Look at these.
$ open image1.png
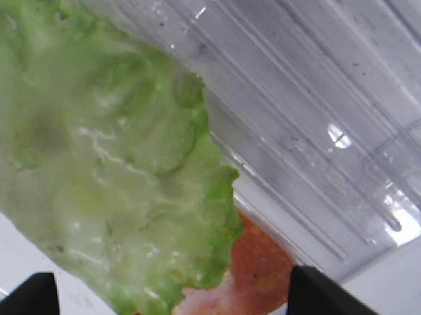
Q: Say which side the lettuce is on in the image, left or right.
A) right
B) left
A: B
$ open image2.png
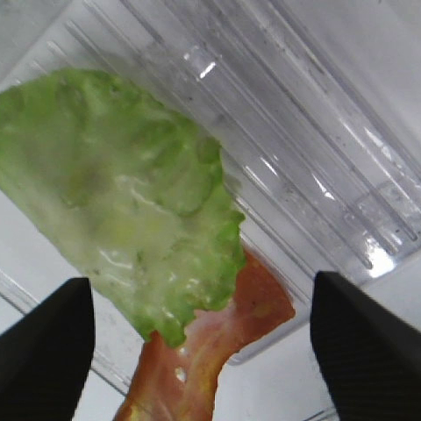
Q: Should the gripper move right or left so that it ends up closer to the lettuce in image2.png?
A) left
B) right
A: A
